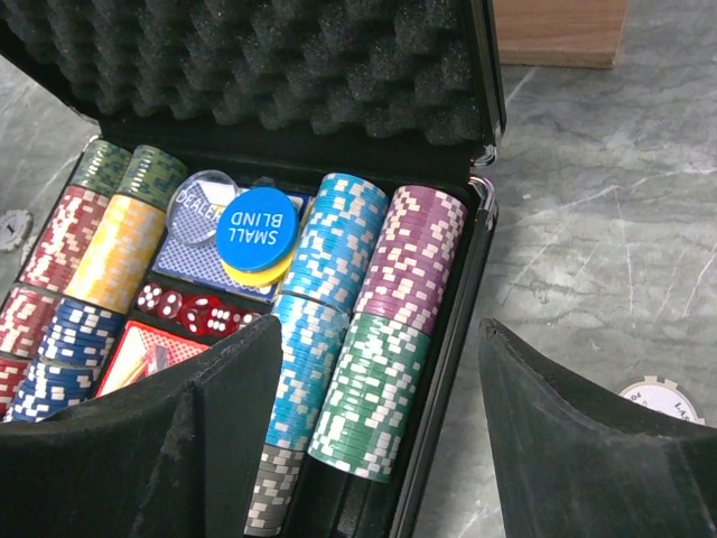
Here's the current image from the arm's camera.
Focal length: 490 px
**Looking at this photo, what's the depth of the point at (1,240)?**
About 0.415 m from the camera.

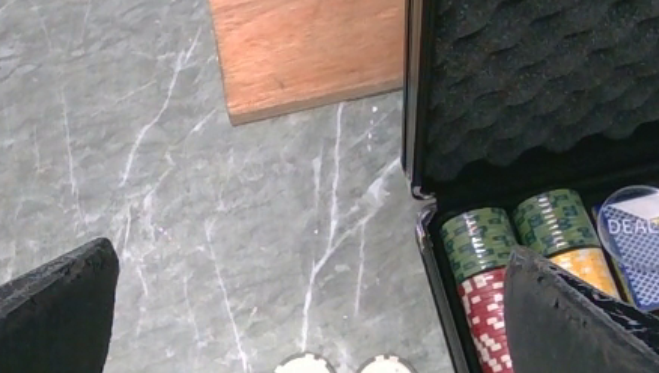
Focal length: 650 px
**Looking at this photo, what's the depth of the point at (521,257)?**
About 0.136 m from the camera.

